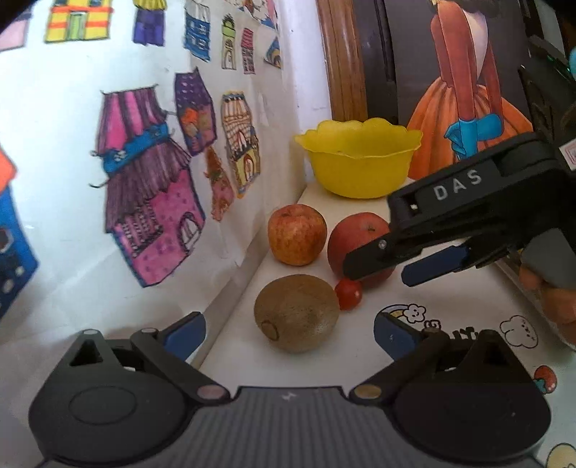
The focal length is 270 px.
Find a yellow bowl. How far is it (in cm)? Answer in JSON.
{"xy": [356, 160], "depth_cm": 35.2}
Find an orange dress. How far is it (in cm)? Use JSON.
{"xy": [457, 96], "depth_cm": 60.0}
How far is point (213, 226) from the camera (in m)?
0.19
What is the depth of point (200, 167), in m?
0.18
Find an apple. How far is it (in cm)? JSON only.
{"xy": [297, 228], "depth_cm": 25.6}
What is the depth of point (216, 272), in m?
0.20
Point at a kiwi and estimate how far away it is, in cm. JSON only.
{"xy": [297, 309], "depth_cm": 17.0}
